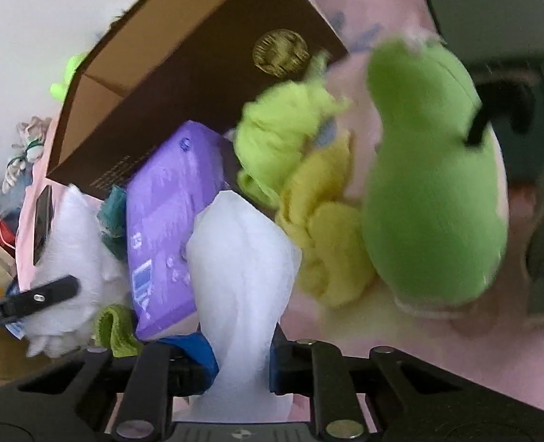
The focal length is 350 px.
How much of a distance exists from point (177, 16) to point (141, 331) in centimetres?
40.2

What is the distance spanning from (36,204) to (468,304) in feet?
2.711

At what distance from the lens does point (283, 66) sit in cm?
30.1

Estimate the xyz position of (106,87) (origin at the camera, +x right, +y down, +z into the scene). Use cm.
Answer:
(-25.3, -21.0, 48.5)

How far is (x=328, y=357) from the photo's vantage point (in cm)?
8.5

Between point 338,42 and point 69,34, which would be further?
point 69,34

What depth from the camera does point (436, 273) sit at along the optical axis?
0.161 meters

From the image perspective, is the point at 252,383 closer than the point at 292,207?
Yes

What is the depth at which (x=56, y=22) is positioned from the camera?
0.584 metres

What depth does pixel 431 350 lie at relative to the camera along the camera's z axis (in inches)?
8.06

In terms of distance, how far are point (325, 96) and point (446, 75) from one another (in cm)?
15.9

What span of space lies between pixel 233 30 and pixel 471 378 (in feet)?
0.992

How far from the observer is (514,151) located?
209mm

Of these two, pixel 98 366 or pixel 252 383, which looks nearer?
pixel 98 366

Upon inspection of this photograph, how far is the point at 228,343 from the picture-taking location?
11.0 cm

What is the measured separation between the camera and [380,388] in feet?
0.247

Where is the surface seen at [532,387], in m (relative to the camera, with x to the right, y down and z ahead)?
(0.164, 0.099, 0.159)

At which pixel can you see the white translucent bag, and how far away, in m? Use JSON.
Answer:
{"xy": [246, 271], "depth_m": 0.121}
